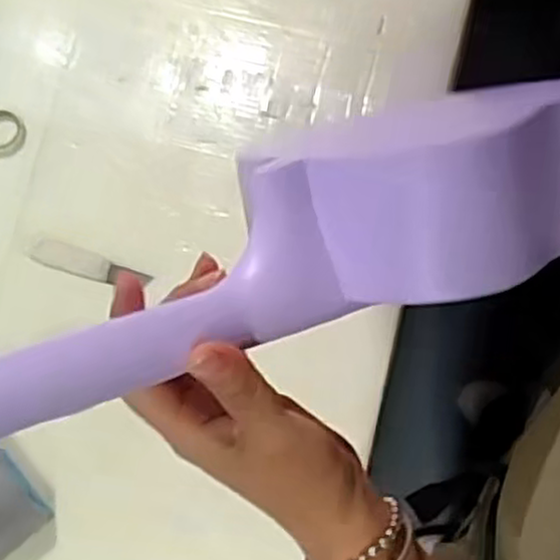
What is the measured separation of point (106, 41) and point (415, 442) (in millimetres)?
451

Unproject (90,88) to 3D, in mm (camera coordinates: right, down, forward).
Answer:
(-159, -161, 678)

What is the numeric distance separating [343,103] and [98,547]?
15.91 inches

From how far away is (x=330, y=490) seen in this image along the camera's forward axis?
0.305 metres

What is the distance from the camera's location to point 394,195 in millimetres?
299

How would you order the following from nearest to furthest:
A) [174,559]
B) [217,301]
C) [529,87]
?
[217,301] < [529,87] < [174,559]

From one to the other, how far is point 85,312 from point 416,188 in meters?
0.399

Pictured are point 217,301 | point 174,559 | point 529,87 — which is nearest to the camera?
point 217,301

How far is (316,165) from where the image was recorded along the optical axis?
0.312m

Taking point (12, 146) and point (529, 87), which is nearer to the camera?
point (529, 87)

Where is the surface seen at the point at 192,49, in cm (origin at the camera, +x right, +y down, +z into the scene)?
(-7.3, -19.4, 67.3)

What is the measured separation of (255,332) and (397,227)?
0.070m

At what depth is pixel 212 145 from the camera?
651 mm

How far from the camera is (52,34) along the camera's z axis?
688 mm

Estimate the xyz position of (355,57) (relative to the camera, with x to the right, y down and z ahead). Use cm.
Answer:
(6.4, -18.3, 64.5)

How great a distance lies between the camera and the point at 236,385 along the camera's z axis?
283 mm

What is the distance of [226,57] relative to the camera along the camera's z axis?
666mm

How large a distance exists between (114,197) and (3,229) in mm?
98

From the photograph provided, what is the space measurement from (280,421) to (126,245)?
377 mm

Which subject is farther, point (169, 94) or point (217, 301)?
point (169, 94)

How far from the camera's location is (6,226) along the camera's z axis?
26.04 inches

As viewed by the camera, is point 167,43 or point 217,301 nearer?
point 217,301

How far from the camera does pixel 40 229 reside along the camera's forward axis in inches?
25.81
